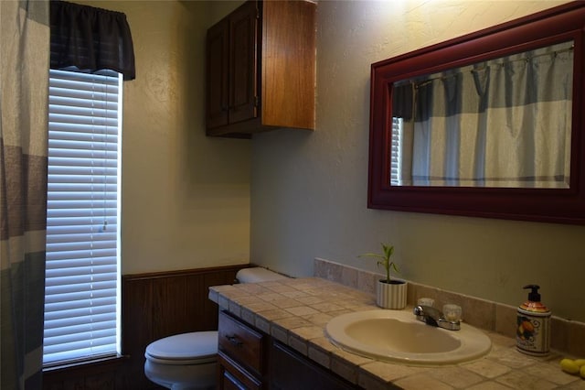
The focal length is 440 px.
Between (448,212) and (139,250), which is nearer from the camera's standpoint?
(448,212)

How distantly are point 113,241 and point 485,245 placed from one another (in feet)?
6.20

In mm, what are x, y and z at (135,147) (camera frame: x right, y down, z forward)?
(-861, -258, 2439)

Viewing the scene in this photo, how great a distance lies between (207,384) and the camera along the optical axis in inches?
82.7

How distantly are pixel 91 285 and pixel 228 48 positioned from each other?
1449 mm

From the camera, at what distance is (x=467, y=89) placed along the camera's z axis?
143cm

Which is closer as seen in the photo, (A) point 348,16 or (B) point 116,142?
(A) point 348,16

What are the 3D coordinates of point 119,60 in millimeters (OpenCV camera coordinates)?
(-888, -686, 2277)

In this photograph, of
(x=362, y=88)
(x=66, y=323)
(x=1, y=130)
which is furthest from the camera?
(x=66, y=323)

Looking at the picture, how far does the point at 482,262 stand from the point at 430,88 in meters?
0.62

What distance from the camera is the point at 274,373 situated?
1.42m

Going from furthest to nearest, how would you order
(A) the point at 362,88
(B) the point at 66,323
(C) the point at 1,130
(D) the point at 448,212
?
1. (B) the point at 66,323
2. (A) the point at 362,88
3. (D) the point at 448,212
4. (C) the point at 1,130

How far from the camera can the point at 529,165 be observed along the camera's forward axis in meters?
1.25

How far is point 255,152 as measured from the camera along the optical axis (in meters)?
2.73

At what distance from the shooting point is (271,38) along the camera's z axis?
2031mm

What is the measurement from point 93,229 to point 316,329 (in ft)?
5.11

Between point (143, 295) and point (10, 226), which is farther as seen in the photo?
point (143, 295)

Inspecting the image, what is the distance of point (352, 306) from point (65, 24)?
1878 mm

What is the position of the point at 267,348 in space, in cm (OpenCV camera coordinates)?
(-8, 50, 146)

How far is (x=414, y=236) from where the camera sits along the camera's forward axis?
1.62 m

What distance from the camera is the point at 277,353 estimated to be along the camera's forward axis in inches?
55.1

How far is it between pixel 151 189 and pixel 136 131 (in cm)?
33

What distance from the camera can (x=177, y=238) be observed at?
2586 millimetres
